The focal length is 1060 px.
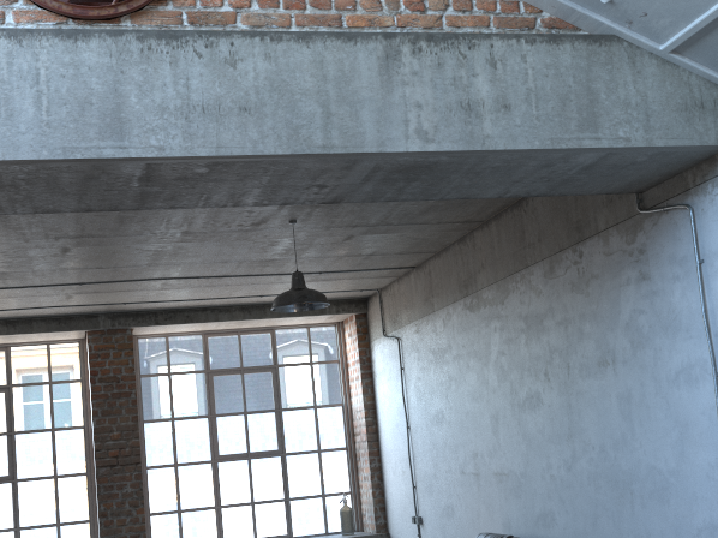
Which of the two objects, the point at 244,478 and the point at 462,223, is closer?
the point at 462,223

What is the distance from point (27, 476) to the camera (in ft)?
44.2

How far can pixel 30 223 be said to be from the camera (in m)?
8.37

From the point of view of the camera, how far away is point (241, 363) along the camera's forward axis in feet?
47.2

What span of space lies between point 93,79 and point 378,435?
9.22m

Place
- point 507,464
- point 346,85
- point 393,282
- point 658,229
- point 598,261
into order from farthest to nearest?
point 393,282 → point 507,464 → point 598,261 → point 658,229 → point 346,85

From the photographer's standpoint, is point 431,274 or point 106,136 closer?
point 106,136

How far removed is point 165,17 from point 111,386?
27.3 ft

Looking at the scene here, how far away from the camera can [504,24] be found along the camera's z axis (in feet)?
19.9

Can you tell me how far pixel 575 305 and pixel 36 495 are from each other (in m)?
8.18

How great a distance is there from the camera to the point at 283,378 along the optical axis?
571 inches

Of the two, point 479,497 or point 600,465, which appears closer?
point 600,465

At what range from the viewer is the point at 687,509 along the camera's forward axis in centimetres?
683

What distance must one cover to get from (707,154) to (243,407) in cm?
911

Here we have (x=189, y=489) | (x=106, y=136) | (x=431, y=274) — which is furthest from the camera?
(x=189, y=489)

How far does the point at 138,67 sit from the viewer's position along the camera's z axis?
5.38 meters

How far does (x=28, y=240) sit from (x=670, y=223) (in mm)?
5199

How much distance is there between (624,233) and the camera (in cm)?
746

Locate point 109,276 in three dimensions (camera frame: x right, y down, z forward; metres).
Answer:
(-2.54, 0.08, 10.86)

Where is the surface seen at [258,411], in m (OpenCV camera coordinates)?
(-1.35, 1.92, 14.32)

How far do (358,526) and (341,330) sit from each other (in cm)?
267

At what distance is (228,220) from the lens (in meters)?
8.90

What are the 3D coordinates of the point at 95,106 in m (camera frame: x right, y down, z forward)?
(-1.30, -0.80, 5.29)
